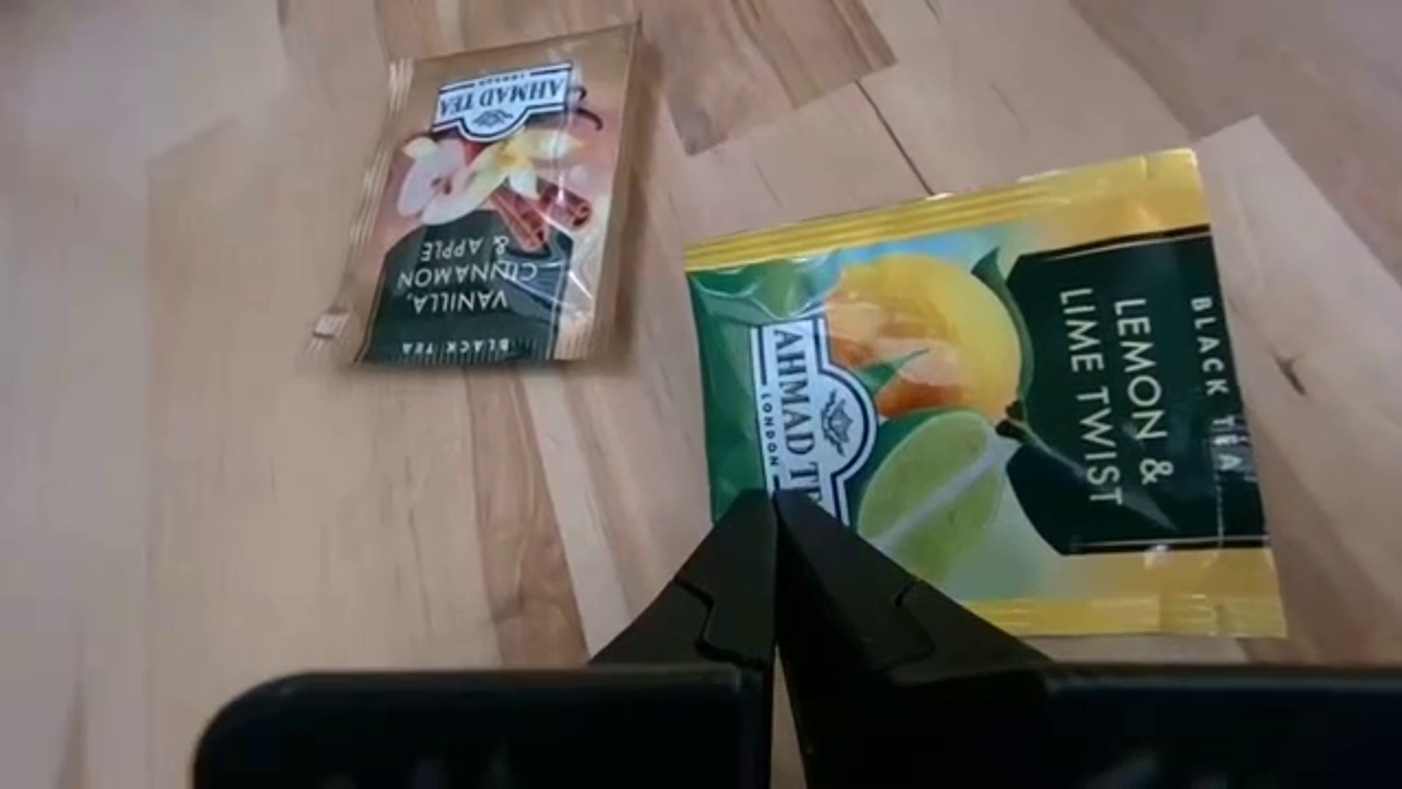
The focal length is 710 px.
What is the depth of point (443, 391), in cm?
11.8
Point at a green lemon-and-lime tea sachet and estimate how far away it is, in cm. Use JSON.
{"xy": [971, 375], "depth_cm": 9.4}
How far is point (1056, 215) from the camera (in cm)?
9.6
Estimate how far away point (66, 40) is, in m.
0.170
